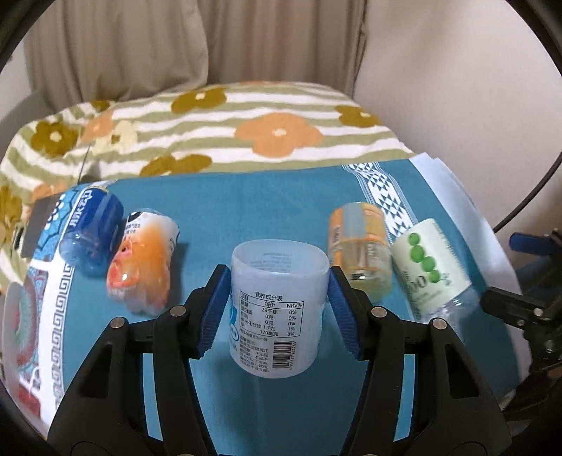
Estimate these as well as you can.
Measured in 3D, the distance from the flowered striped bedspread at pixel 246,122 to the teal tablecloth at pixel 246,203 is 56.2cm.
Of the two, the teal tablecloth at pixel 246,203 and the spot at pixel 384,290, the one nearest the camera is the spot at pixel 384,290.
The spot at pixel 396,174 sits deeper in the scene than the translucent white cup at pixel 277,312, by 22.9cm.
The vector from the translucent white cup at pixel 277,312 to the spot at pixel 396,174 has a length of 32.1cm.
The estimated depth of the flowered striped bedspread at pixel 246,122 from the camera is 71.6cm.
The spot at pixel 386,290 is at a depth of 15.6cm.
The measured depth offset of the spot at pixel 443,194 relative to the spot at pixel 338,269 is 17.0cm.
